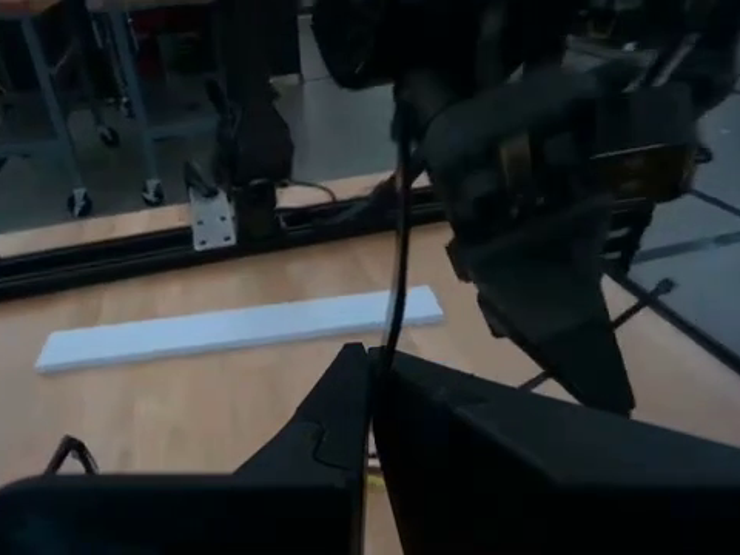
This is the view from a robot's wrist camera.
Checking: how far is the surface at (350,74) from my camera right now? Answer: Approximately 30.4 centimetres.
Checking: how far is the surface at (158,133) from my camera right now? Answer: Approximately 271.6 centimetres.
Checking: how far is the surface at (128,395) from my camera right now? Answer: Approximately 42.5 centimetres.
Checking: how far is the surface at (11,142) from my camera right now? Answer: Approximately 248.1 centimetres.
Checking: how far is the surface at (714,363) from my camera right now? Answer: Approximately 46.7 centimetres.
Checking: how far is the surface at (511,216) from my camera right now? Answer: Approximately 20.0 centimetres.
